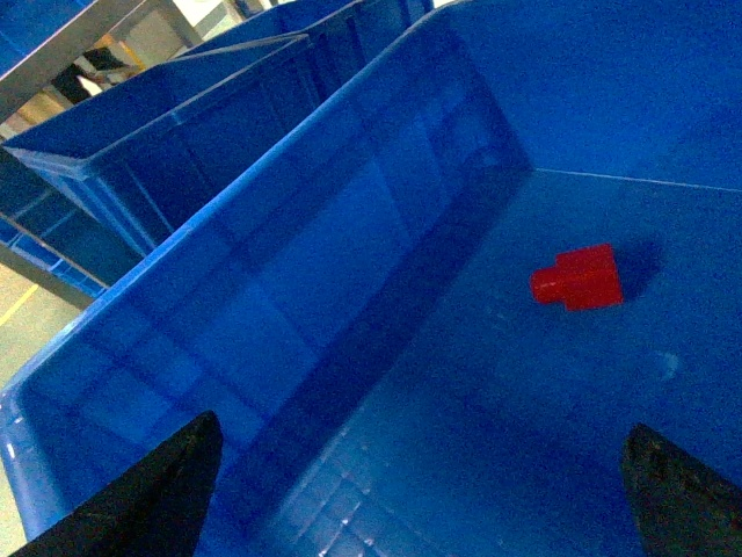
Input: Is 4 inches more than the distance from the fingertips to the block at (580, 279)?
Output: No.
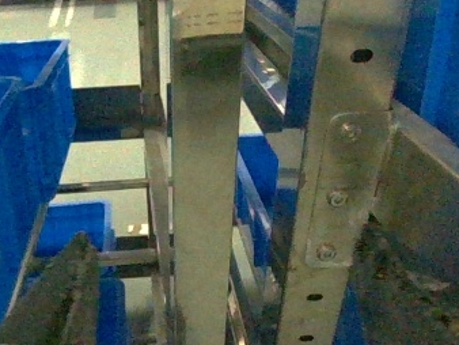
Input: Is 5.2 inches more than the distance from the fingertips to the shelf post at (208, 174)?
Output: No.
